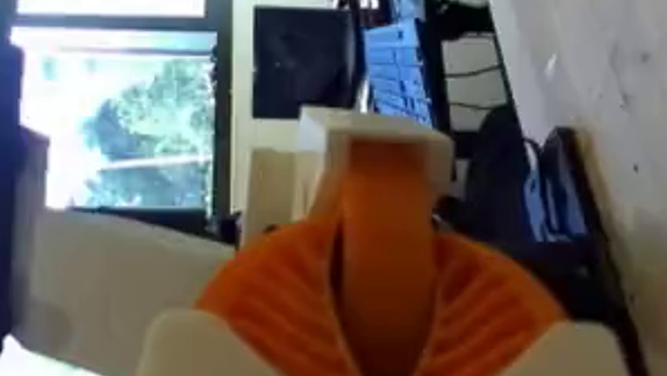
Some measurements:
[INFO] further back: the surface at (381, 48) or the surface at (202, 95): The surface at (202, 95)
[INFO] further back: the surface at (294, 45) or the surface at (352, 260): The surface at (294, 45)
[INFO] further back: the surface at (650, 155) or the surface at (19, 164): The surface at (650, 155)
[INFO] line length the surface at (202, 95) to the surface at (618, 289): 144.5 inches
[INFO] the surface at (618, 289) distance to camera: 17.0 inches
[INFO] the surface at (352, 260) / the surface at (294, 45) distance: 95.1 inches
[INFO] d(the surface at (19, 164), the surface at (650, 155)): 11.4 inches
